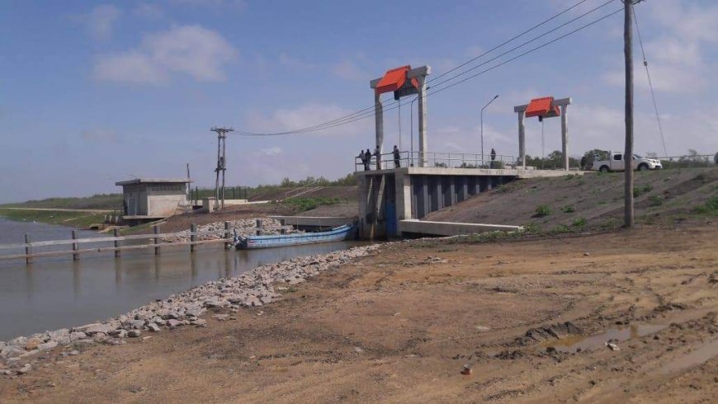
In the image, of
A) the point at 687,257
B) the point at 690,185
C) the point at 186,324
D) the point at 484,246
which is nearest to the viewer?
the point at 186,324

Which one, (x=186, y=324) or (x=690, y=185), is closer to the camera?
(x=186, y=324)

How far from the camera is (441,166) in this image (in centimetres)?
3791

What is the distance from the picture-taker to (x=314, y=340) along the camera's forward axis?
370 inches

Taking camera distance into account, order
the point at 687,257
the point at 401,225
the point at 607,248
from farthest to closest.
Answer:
the point at 401,225 → the point at 607,248 → the point at 687,257

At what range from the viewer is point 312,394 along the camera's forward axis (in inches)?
270

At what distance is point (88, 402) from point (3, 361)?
9.97 ft

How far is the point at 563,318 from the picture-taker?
32.3 feet

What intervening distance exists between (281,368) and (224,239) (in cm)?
2749

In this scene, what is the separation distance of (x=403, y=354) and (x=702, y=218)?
56.4 feet

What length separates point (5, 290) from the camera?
21.4 meters

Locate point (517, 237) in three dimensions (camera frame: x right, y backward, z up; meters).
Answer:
(6.12, -22.92, -1.39)

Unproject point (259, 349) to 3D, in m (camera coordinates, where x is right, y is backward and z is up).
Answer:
(-1.52, -9.03, -2.26)

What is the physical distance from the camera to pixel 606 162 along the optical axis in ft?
145

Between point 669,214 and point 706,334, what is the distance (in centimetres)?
1598

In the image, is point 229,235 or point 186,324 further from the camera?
point 229,235

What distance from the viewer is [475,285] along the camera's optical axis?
13242 millimetres

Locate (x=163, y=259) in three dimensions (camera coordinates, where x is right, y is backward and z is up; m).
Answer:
(-10.09, -30.61, -2.97)

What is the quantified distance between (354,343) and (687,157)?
37.2 meters

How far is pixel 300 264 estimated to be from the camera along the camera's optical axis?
2045cm

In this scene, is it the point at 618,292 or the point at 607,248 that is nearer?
the point at 618,292

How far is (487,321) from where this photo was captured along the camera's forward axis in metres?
9.93

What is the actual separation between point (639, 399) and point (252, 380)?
4490mm
